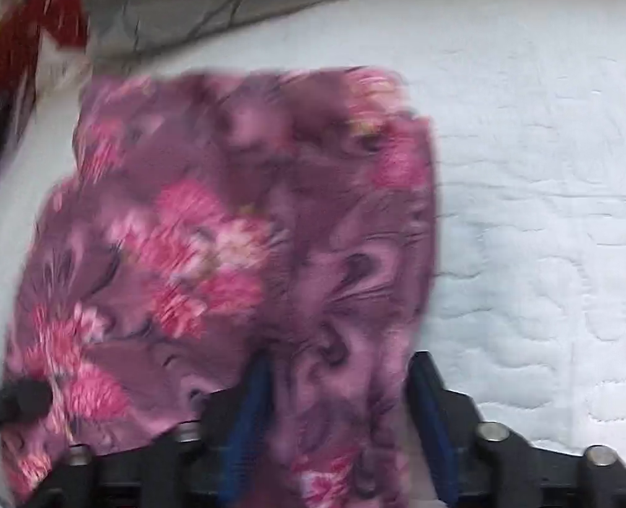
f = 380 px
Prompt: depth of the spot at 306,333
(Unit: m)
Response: ~0.105 meters

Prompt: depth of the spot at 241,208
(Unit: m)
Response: ~0.124 meters

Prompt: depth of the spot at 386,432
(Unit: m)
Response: ~0.094 meters

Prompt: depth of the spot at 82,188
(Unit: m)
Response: ~0.146 meters

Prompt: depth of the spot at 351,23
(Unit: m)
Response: ~0.227 meters

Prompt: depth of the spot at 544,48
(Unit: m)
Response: ~0.161 meters

